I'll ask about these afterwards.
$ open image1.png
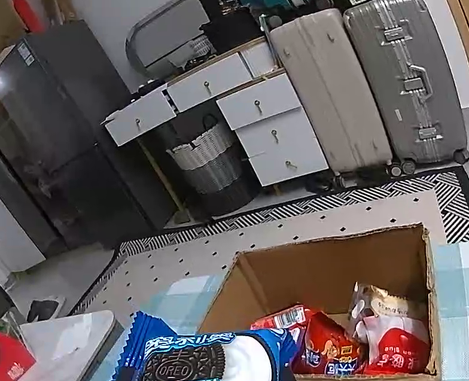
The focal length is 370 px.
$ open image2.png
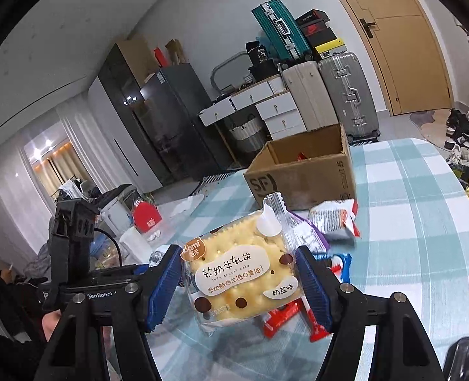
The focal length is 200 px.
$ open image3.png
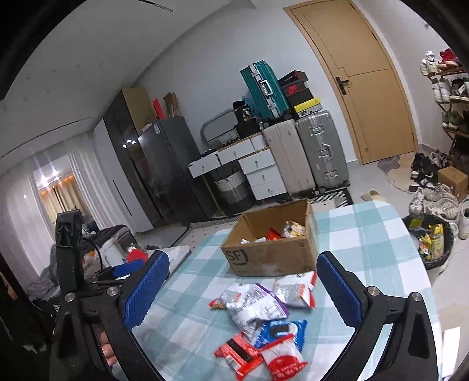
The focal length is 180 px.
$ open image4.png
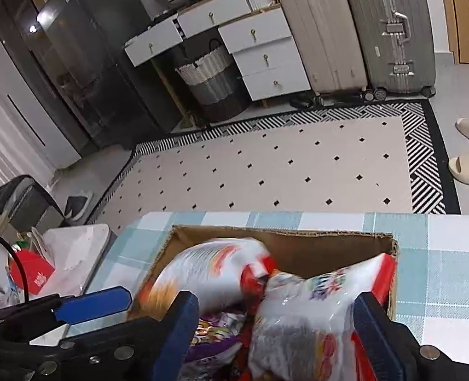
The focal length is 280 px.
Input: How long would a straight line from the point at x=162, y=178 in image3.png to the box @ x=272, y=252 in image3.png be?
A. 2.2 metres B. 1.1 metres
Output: A
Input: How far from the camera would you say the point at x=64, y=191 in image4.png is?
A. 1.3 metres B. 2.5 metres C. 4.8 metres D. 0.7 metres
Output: B
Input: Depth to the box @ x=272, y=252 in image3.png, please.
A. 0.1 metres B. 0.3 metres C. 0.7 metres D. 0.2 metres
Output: B
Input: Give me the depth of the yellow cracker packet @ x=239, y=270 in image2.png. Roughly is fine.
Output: 0.1 metres
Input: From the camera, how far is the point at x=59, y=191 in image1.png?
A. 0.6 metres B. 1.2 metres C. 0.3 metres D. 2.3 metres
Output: D
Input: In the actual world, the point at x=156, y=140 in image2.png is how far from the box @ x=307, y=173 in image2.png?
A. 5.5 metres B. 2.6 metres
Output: B
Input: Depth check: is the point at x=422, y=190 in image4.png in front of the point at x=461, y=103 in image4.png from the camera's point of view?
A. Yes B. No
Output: A
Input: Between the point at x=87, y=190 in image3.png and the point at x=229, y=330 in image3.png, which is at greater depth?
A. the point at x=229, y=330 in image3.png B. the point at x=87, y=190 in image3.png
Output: B
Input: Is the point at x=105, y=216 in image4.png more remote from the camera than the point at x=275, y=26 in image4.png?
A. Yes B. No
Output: A
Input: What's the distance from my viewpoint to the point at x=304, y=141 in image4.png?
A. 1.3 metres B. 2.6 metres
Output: A
